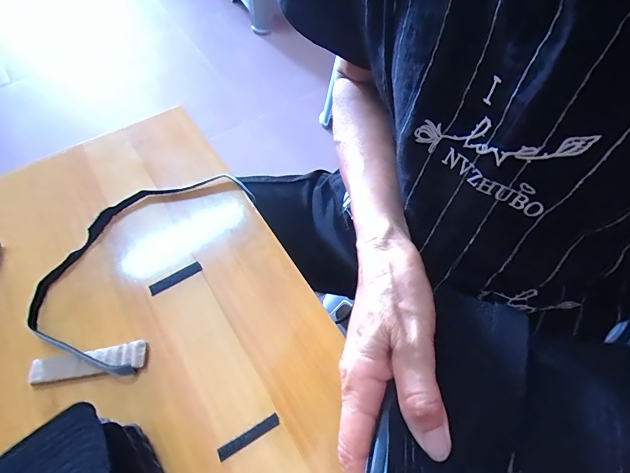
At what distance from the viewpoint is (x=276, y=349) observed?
295 mm

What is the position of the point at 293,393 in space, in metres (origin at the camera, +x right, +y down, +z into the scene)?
(-0.017, 0.122, 0.278)

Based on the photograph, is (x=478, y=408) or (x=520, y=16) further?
(x=478, y=408)

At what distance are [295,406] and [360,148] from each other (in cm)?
21.3

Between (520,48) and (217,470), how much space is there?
0.312 m

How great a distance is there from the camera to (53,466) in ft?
0.598

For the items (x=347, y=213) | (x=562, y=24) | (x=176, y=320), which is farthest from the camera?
(x=347, y=213)

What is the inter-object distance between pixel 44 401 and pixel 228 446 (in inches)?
5.70

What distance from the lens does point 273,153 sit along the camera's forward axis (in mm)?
1783

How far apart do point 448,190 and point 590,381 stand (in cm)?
13.7

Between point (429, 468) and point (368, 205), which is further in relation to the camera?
point (368, 205)

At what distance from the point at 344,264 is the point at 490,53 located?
0.365 meters

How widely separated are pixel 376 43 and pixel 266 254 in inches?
7.72

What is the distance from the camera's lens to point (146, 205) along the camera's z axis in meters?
0.368

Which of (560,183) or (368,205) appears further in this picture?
(368,205)

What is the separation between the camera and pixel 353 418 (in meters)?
0.192

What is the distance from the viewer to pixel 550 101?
0.163m

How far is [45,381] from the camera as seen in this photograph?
275 millimetres

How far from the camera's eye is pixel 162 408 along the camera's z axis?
271mm

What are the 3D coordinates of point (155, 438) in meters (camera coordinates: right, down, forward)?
(-0.115, 0.146, 0.259)

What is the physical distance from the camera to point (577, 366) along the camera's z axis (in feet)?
0.693

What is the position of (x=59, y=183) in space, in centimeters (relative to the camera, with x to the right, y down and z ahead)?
(-25.8, -5.4, 36.1)

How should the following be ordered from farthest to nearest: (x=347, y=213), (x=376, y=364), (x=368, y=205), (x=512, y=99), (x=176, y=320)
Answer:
1. (x=347, y=213)
2. (x=176, y=320)
3. (x=368, y=205)
4. (x=376, y=364)
5. (x=512, y=99)
